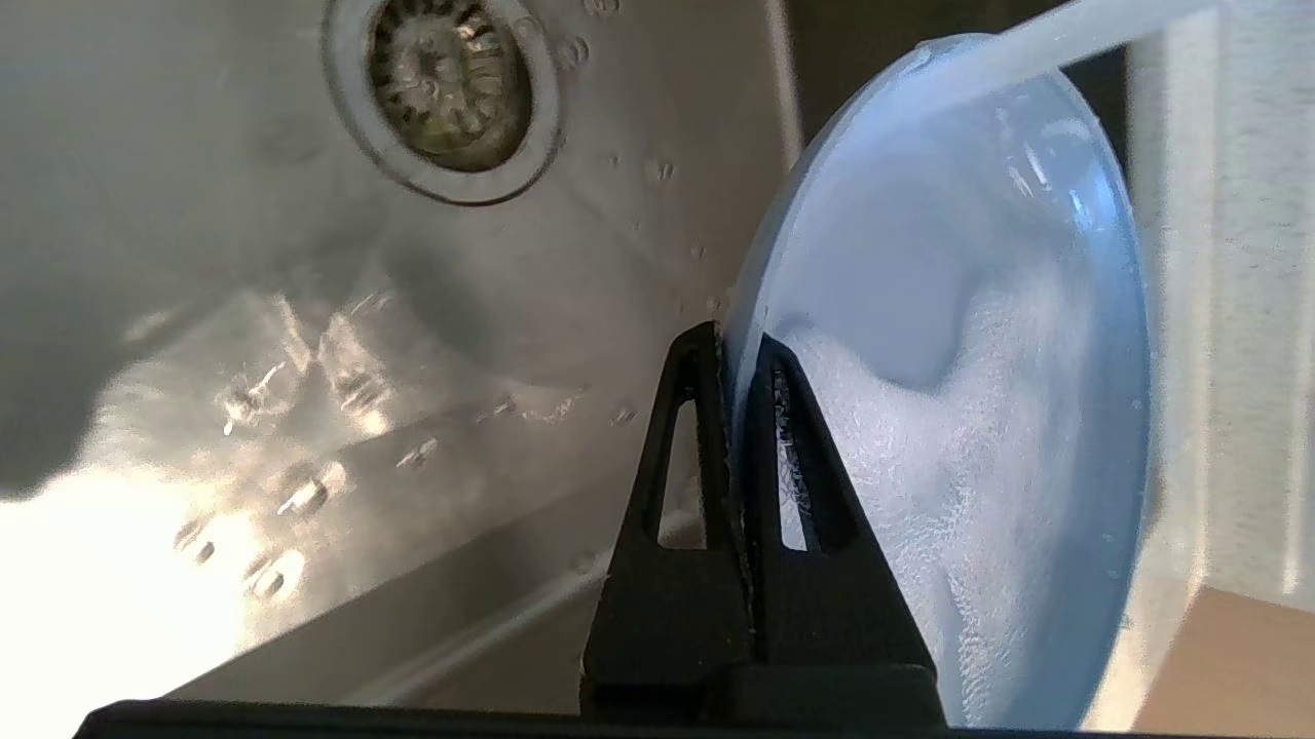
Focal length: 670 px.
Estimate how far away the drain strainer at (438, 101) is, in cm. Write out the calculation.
Actual size ~ 10.2 cm
Edges: (337, 101), (557, 101)
Size in the image = 557 - 337 = 220 px
Depth = focal length * actual size / size in the image = 670 * 10.2 / 220 = 31.1 cm
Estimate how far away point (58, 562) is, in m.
0.216
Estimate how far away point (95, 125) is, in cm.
21.4
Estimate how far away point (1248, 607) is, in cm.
47.4
